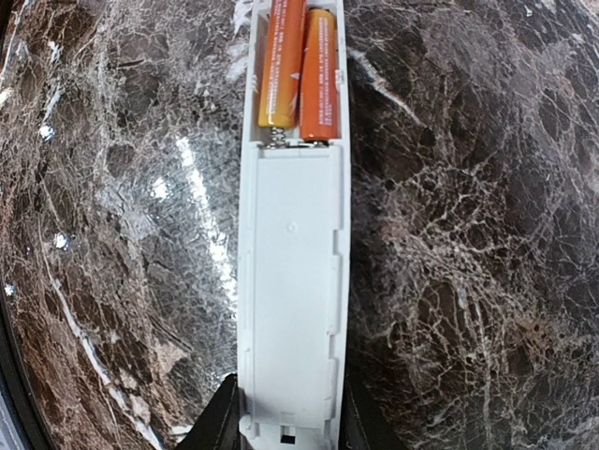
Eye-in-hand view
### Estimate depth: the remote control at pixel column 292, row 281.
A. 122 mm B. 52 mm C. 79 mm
C

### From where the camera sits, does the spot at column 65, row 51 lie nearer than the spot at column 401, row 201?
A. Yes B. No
B

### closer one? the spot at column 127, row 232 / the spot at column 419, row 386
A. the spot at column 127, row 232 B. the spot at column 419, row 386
B

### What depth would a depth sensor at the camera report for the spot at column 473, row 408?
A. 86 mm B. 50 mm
A

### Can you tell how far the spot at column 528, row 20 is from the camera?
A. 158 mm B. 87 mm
B

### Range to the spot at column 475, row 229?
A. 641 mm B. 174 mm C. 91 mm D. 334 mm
C

